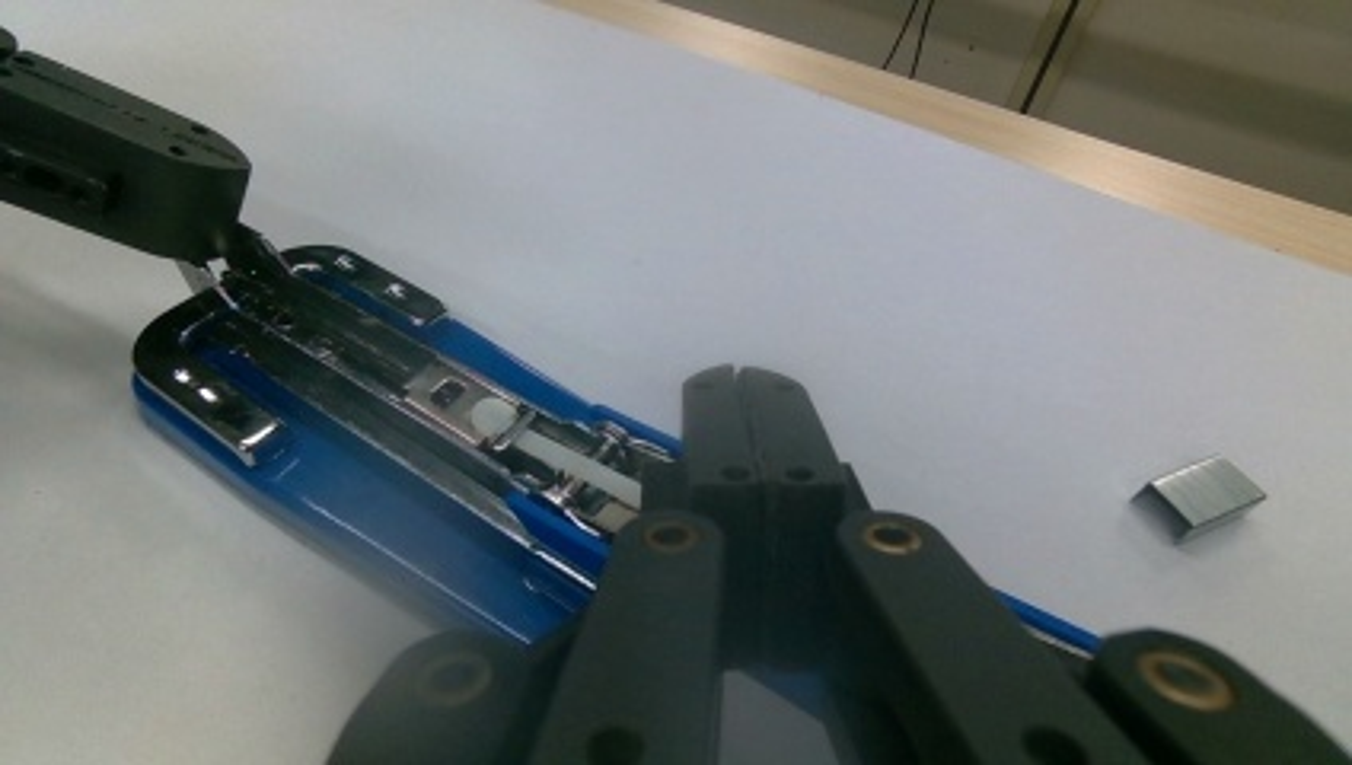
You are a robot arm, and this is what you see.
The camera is 12 cm above the work surface.
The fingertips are 4 cm off the work surface.
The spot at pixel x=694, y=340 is 0 cm above the work surface.
